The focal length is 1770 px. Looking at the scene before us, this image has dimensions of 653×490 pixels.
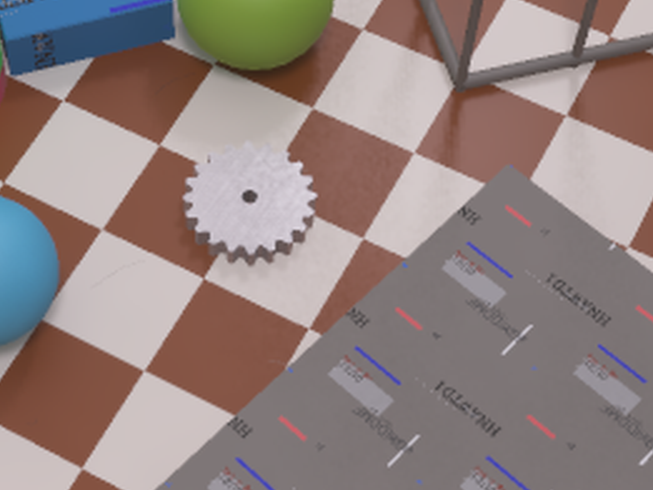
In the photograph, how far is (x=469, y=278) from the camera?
0.664 meters

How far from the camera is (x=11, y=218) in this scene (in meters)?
0.627

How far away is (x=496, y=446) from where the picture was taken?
63.0 centimetres

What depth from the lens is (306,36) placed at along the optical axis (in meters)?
0.702
